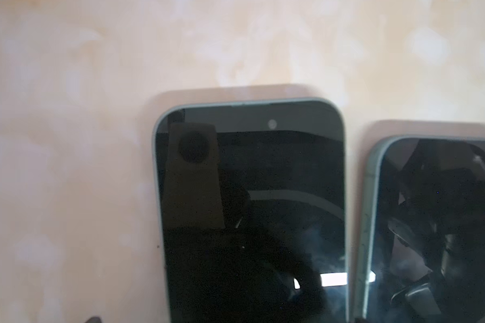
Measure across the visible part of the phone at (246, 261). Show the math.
Physical size ≈ 7.2 cm
Edges: (164, 263), (346, 259)
Apparent size = √((346 - 164)² + (263 - 259)²) = 182 px
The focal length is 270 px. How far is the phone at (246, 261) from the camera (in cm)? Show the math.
Distance from the camera = focal length · physical size / apparent size = 270 · 7.2 / 182 = 10.7 cm
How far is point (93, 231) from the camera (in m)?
0.104
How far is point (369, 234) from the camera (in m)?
0.110
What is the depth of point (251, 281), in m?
0.106
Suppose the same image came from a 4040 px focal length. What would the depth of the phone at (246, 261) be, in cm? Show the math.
Distance from the camera = focal length · physical size / apparent size = 4040 · 7.2 / 182 = 159.8 cm
